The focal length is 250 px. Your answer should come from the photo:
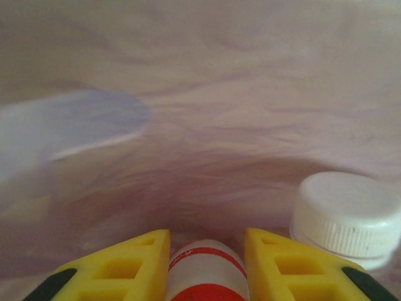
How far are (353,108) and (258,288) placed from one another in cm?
12.1

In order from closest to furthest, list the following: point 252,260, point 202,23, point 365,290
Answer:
point 365,290, point 252,260, point 202,23

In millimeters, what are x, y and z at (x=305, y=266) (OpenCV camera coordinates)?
(29, 33, 70)

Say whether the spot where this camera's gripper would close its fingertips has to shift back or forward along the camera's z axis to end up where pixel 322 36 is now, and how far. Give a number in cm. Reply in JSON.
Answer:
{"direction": "forward", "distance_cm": 3.2}

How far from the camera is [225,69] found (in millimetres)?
140

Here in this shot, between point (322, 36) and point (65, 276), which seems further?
point (322, 36)

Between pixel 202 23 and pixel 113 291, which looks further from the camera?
pixel 202 23

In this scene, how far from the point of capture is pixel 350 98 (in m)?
0.141

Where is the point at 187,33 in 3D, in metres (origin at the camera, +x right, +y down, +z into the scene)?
(-0.008, -0.060, 0.125)

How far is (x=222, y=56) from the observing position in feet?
0.450

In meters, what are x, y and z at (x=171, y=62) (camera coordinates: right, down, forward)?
(-0.017, -0.048, 0.134)

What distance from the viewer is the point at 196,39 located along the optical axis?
0.128m

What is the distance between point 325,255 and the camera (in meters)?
0.068

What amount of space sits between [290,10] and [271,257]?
0.111 meters

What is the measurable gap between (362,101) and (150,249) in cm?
13.9

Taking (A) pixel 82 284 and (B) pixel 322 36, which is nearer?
(A) pixel 82 284

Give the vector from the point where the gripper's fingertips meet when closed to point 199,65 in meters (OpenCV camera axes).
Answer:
(-0.004, -0.083, 0.045)

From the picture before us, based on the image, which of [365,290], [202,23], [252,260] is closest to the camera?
[365,290]

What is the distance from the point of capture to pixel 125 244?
7.8cm

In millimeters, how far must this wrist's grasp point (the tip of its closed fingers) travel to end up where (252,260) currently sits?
21

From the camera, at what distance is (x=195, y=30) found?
4.90 inches

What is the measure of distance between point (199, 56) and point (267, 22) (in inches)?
1.51

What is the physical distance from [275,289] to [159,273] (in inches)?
1.37

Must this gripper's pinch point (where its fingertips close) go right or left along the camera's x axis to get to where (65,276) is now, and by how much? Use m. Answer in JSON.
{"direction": "left", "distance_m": 0.036}

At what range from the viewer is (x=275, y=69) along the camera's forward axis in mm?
140

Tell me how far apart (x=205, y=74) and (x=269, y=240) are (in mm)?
96

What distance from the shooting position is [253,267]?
7.4cm
